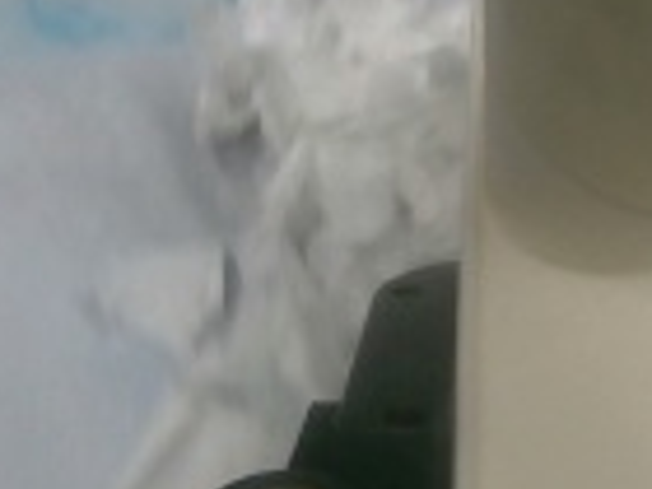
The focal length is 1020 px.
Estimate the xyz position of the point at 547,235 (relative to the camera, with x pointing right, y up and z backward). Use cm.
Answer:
(2.1, 0.1, -9.4)

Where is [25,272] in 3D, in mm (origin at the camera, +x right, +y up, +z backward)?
(-55, -6, -202)

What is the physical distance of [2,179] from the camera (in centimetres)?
21.7

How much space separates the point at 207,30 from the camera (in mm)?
240

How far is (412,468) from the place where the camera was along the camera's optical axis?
3.14 inches

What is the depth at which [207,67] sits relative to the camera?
23.3 centimetres

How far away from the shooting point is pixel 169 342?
0.19 metres

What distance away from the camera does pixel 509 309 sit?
0.295 feet

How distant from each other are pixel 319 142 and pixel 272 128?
0.01 m

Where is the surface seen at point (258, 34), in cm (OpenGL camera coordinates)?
(-1.4, 4.6, -23.5)

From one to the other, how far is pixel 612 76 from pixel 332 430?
1.47 inches

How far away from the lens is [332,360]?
18.6 centimetres

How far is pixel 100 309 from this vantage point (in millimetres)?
197

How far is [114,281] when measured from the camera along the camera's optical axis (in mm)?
200

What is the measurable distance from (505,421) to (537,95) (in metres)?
0.03

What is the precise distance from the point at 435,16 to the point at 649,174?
15.6 cm

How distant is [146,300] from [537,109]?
4.77 inches

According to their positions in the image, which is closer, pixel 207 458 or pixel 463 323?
pixel 463 323
